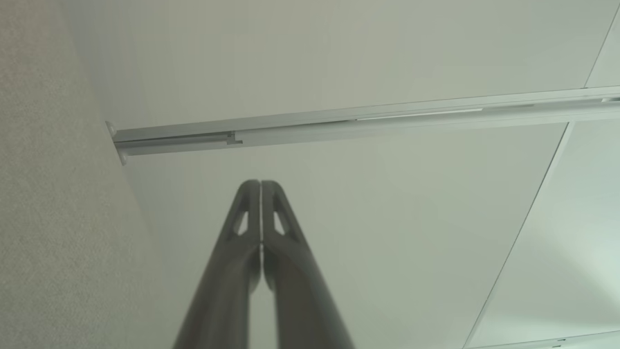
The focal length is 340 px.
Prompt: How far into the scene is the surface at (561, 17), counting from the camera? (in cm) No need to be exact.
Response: ~56 cm

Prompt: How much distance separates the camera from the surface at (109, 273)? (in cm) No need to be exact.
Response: ~34 cm

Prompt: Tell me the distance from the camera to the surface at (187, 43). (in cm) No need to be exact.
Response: ~48 cm

